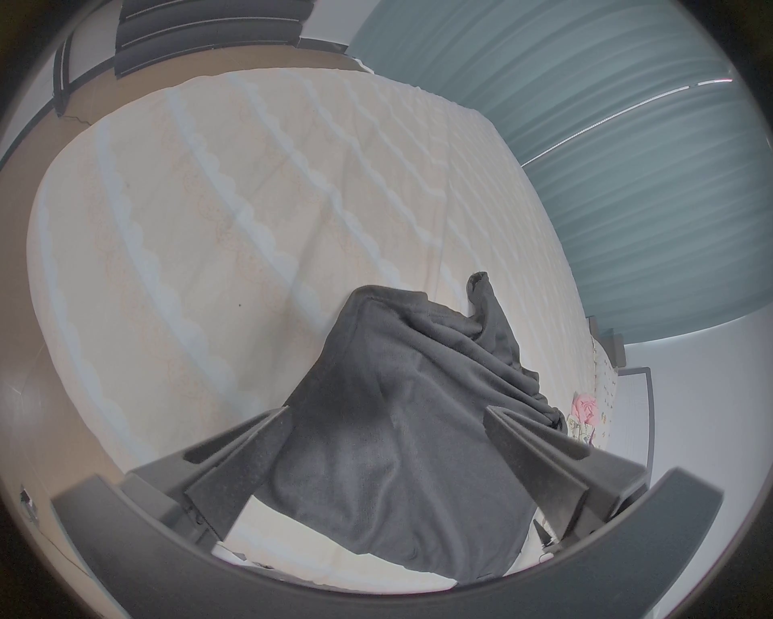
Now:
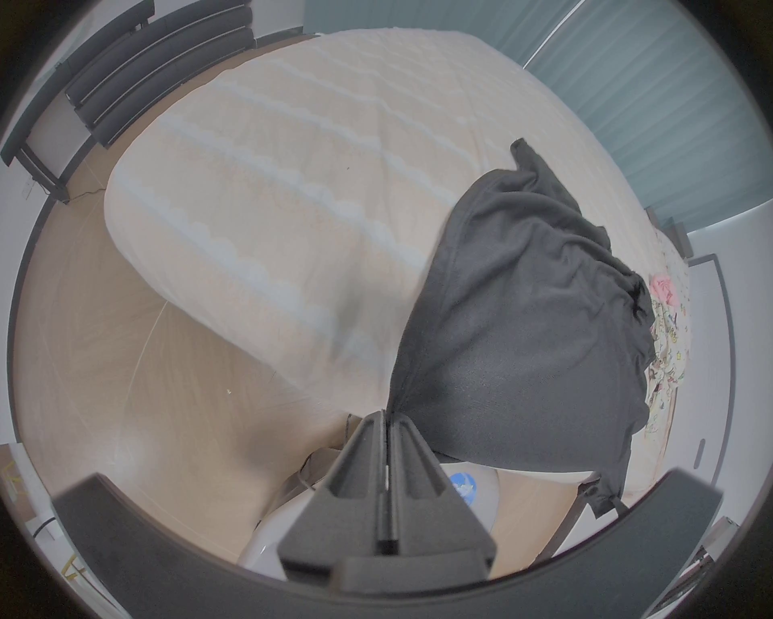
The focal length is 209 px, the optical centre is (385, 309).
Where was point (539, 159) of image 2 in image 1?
[493, 302]
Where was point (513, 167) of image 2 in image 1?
[462, 310]
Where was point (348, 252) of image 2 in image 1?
[211, 428]
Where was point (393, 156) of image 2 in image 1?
[307, 292]
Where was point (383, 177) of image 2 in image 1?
[280, 328]
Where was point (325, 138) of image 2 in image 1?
[231, 244]
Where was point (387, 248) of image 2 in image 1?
hidden
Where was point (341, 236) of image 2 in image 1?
[206, 408]
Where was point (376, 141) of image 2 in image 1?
[294, 263]
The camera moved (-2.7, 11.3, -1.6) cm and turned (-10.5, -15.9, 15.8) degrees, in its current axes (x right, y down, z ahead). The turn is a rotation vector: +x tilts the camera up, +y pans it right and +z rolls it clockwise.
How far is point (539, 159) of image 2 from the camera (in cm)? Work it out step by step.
Match in image 1: (493, 302)
Lens distortion: too large to triangulate
Depth ≈ 20.5 cm
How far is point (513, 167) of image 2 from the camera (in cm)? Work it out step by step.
Match in image 1: (462, 310)
Lens distortion: too large to triangulate
Depth ≈ 21.6 cm
